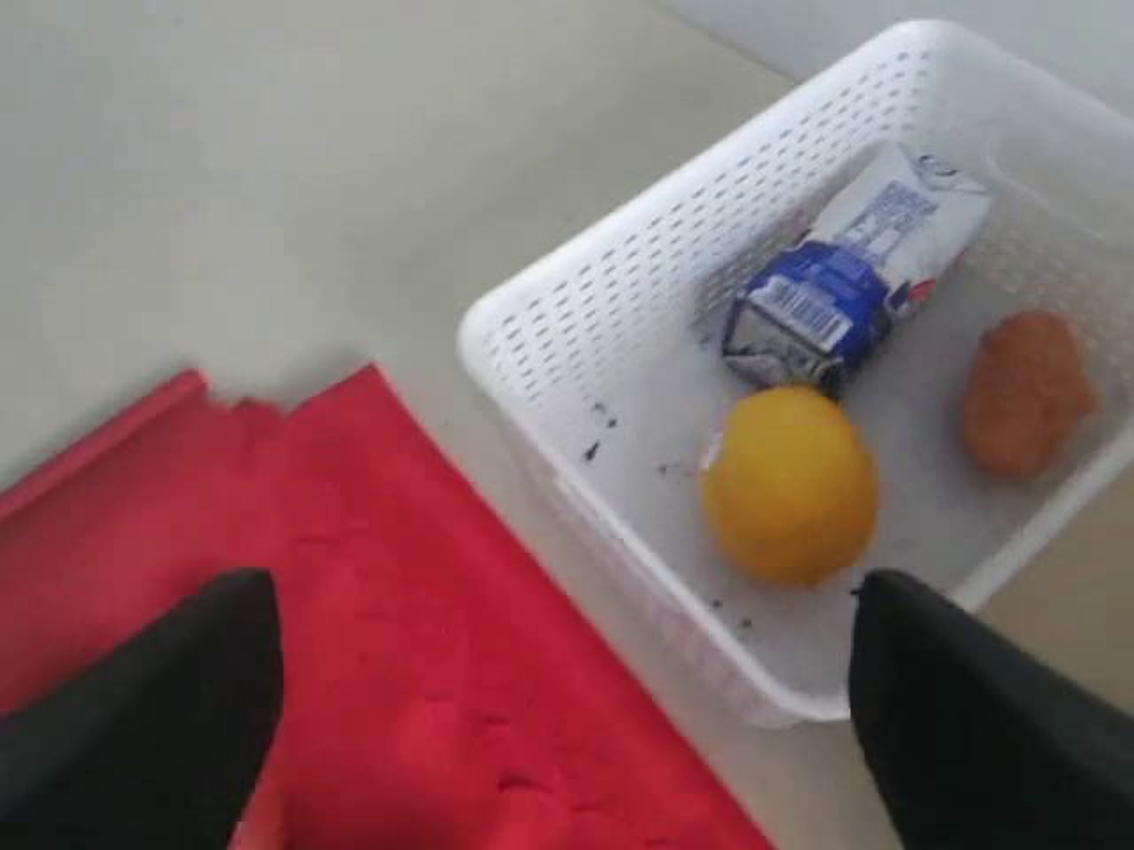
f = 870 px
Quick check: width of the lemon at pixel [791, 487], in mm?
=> Just about 56 mm.
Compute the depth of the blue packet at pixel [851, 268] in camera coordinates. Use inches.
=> Maybe 11.5 in.
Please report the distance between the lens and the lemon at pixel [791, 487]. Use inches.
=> Close to 10.2 in.
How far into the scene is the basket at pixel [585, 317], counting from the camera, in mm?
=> The depth is 286 mm.
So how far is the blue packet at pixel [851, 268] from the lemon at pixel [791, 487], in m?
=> About 0.082 m, straight-line.
